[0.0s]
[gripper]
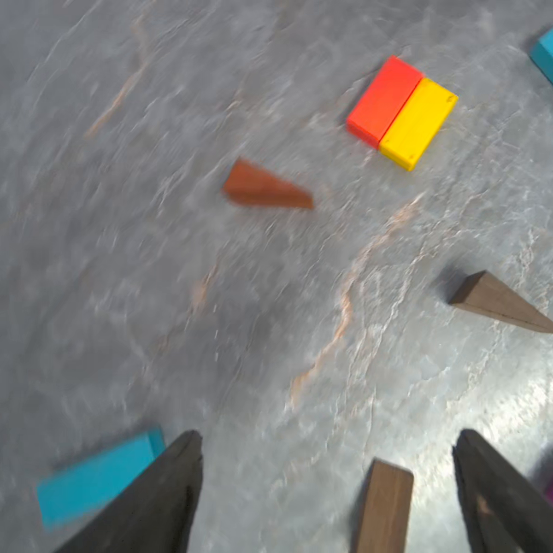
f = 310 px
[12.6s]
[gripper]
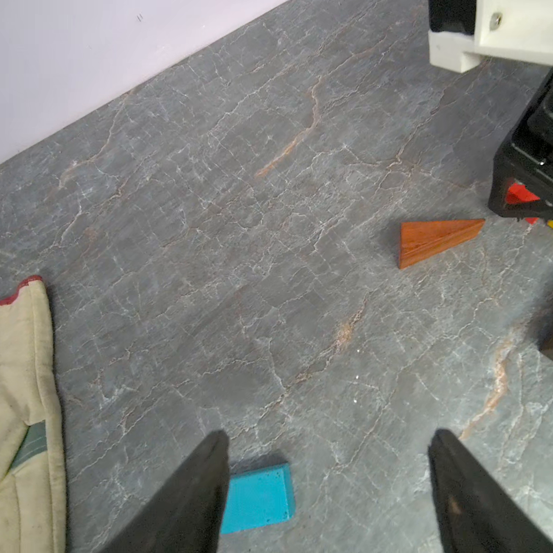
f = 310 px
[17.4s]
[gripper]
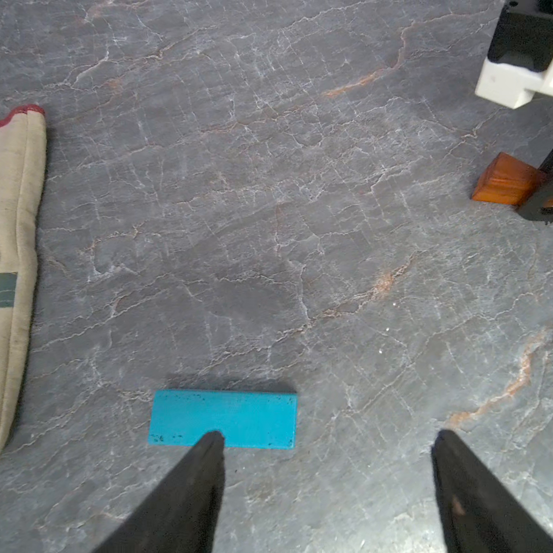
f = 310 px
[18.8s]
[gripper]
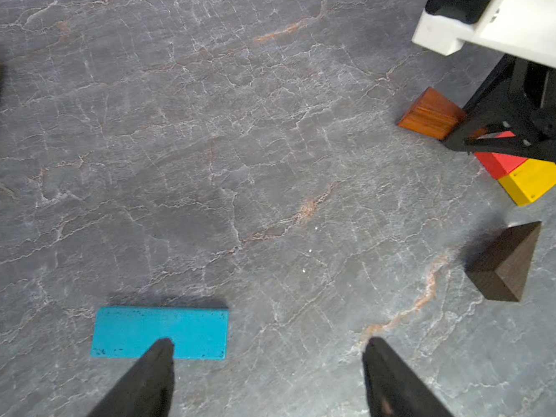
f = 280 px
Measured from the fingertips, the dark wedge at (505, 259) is 210 millimeters away.
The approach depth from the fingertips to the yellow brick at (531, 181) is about 159 millimeters.
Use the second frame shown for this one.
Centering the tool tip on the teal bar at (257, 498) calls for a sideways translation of 44 millimeters to the left.
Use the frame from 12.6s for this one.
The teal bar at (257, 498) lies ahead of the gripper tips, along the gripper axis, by 61 millimeters.
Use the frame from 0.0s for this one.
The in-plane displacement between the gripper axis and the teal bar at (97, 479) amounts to 158 millimeters to the left and 131 millimeters down.
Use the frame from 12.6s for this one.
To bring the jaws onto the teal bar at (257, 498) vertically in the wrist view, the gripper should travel 136 millimeters down.
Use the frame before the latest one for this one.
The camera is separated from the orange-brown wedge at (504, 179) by 232 millimeters.
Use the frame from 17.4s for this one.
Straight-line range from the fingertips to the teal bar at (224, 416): 122 millimeters.
